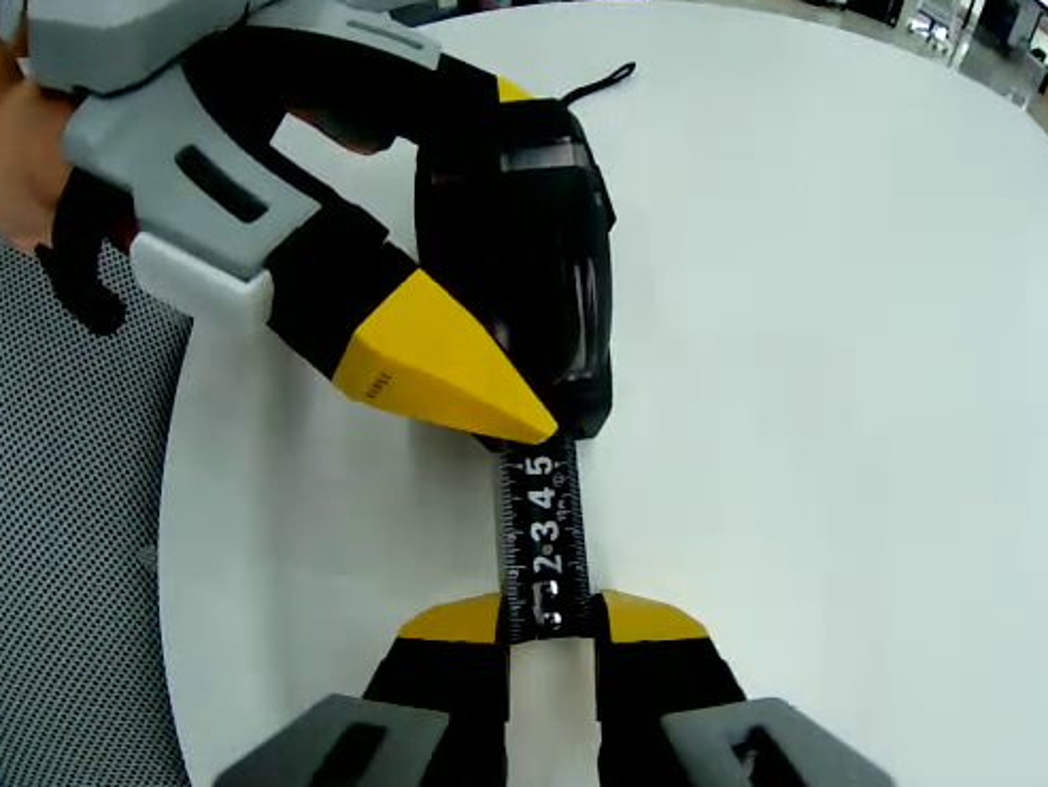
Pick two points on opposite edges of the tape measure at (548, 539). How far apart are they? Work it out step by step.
True span ~ 2.3 cm
Edges: (501, 541), (584, 538)
Apparent span = sqrt((584 - 501)**2 + (541 - 538)**2) = 83 px
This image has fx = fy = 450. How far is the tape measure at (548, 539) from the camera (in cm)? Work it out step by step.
Distance from the camera = focal length * true span / apparent span = 450 * 2.3 / 83 = 12.5 cm
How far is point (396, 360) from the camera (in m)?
0.08
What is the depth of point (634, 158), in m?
0.21
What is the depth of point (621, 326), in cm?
16.4
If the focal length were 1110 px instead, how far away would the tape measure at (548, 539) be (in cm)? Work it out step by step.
Distance from the camera = focal length * true span / apparent span = 1110 * 2.3 / 83 = 30.8 cm
